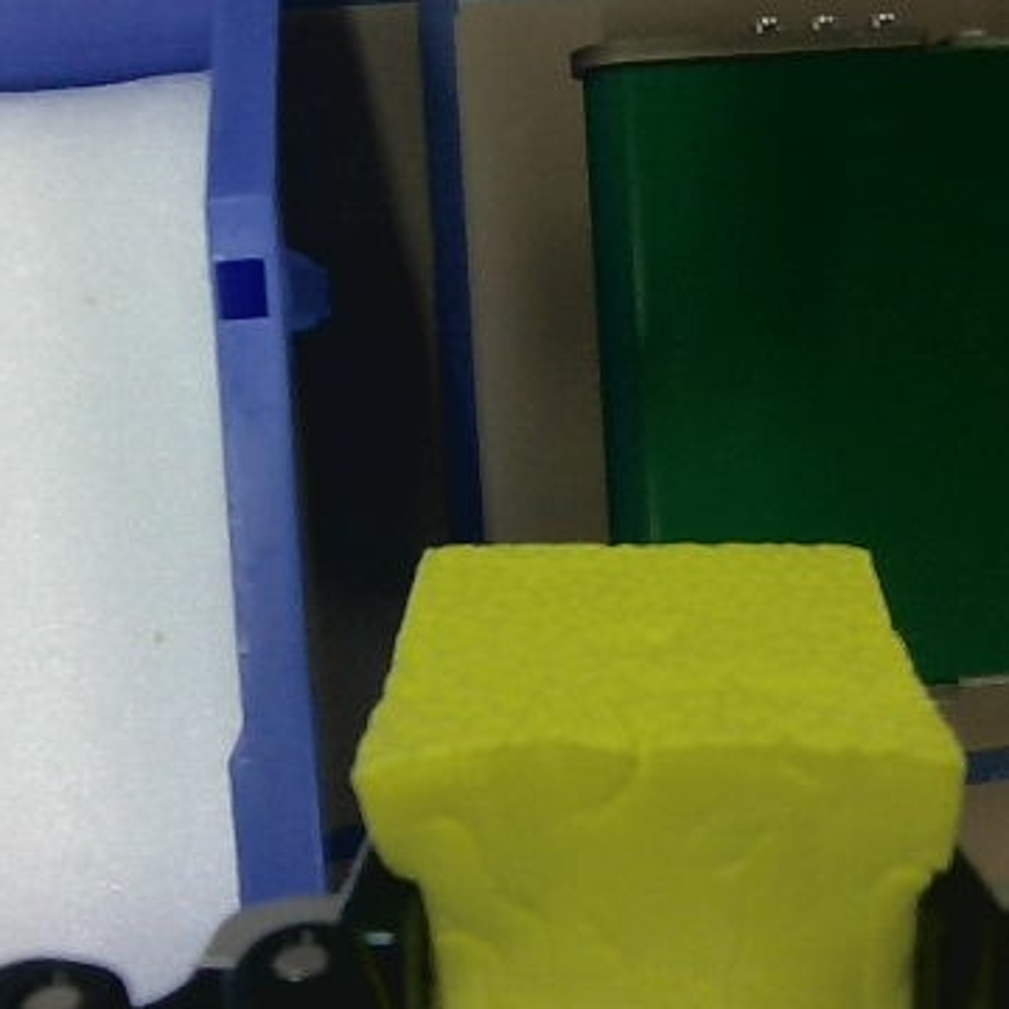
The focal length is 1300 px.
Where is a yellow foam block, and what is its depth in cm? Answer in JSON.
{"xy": [660, 772], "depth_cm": 12.0}
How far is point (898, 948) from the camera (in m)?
0.12
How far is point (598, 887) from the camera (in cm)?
12.3
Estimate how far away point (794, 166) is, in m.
0.30
